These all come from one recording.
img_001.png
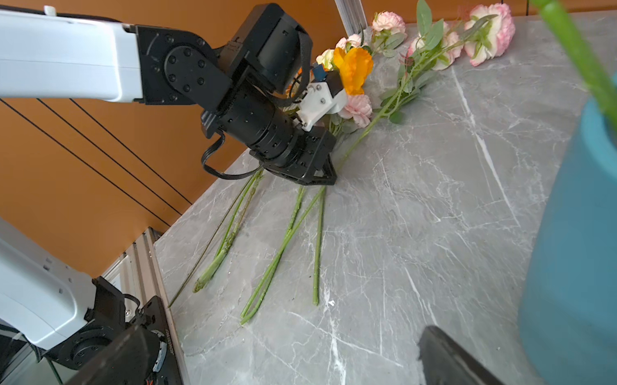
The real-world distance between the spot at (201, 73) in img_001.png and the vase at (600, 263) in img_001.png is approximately 25.8 cm.
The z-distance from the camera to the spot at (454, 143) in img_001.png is 38.8 cm.
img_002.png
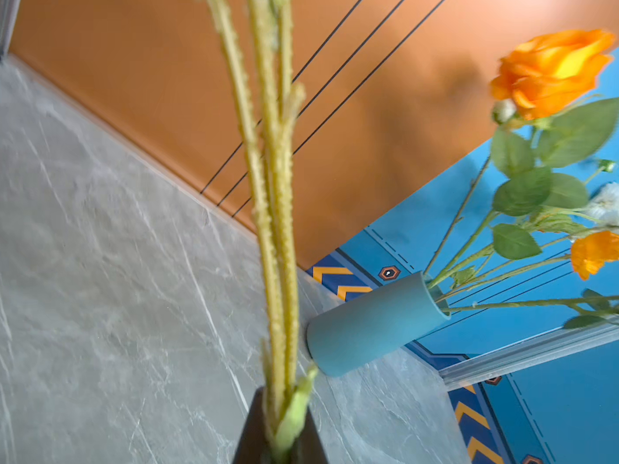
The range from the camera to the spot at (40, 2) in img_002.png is 34.4 cm.
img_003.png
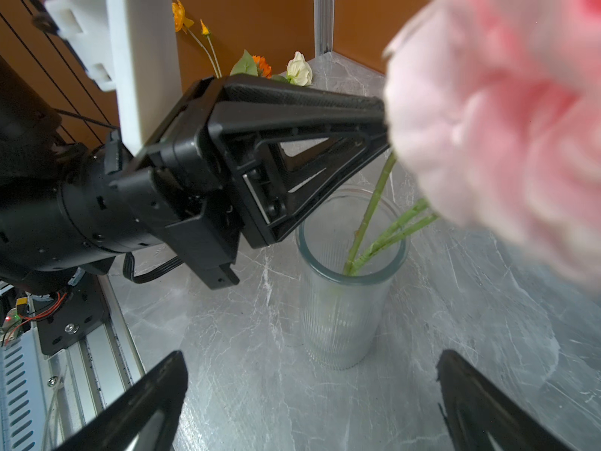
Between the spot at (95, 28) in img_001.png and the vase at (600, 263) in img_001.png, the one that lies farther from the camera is the spot at (95, 28) in img_001.png.
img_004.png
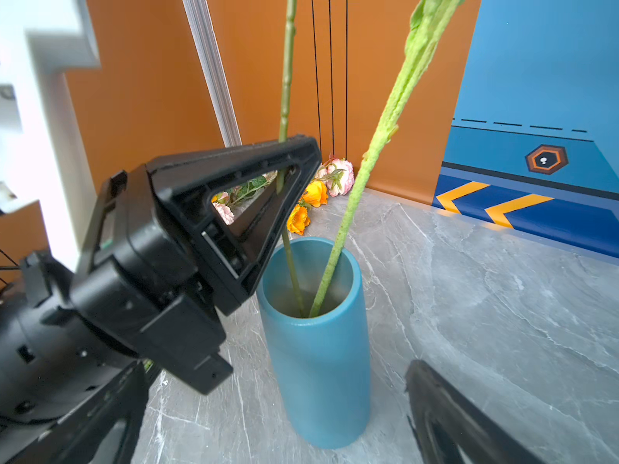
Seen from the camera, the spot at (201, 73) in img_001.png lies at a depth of 22.8 cm.
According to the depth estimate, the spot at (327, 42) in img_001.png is 73.5 cm from the camera.
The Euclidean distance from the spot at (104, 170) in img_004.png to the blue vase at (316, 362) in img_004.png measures 67.5 cm.
